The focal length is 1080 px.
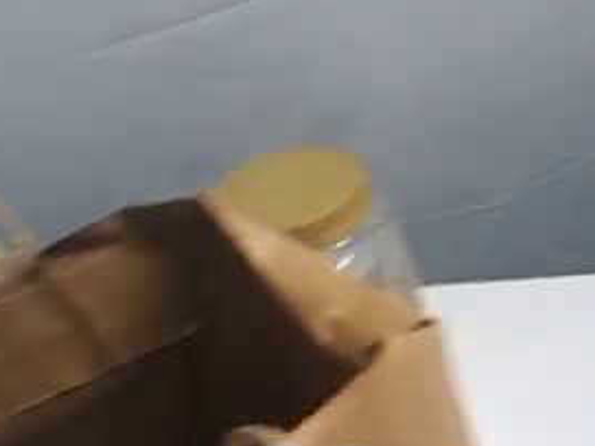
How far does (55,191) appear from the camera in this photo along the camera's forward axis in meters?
1.11

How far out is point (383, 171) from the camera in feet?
3.36

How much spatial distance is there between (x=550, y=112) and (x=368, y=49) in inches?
6.66

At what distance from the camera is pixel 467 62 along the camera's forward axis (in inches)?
37.29

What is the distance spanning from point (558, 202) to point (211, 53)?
1.142ft

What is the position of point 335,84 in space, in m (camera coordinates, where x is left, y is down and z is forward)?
(-0.035, -0.126, 0.985)

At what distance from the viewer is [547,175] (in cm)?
99.1

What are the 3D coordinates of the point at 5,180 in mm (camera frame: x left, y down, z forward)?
(300, -43, 1116)

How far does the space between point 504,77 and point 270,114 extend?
0.714ft

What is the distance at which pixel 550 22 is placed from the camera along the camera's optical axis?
91.2 cm

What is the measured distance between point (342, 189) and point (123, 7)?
473 millimetres

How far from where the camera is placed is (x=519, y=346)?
2.219 feet

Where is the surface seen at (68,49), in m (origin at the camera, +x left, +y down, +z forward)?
(0.213, -0.161, 1.017)

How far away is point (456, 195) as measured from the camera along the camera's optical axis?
3.353 feet

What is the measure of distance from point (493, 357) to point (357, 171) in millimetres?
165

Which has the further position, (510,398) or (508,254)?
(508,254)

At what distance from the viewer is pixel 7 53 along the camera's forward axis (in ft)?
3.39

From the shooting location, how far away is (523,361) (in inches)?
26.10

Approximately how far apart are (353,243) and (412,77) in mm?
412
